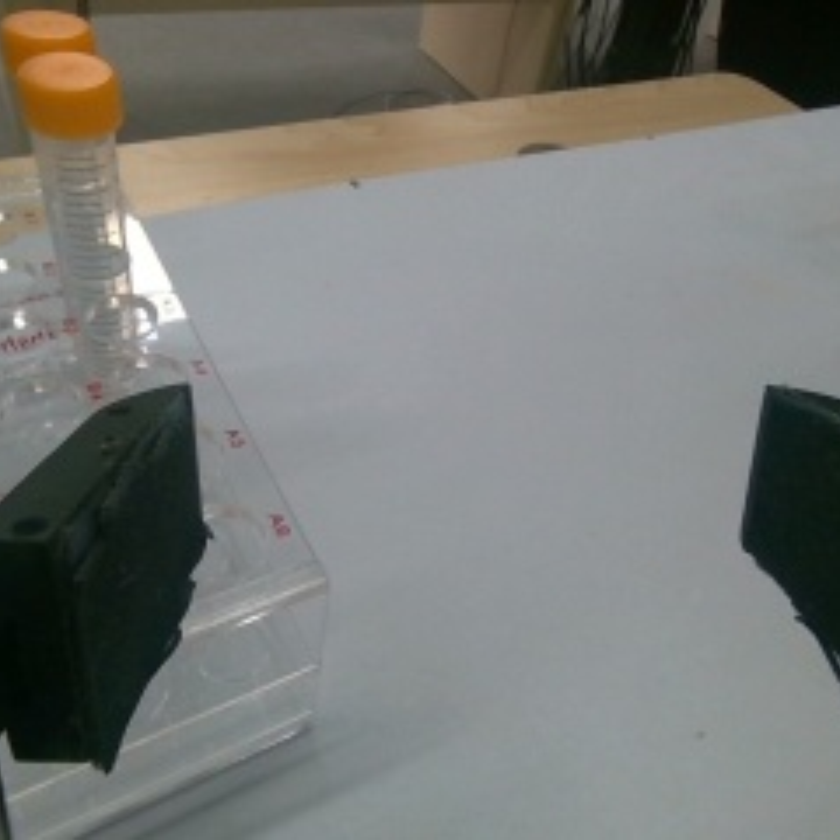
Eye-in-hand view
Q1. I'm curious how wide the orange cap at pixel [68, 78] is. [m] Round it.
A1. About 0.02 m

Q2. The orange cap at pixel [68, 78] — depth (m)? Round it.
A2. About 0.16 m

